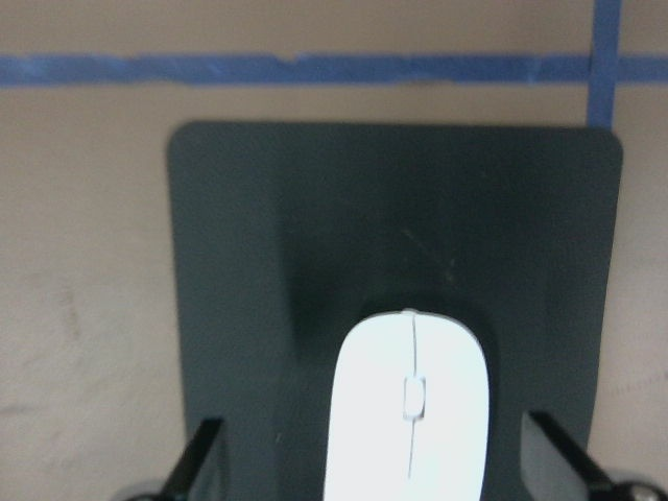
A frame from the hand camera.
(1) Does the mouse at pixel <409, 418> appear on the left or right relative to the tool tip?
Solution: right
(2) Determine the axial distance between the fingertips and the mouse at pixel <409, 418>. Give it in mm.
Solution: 6mm
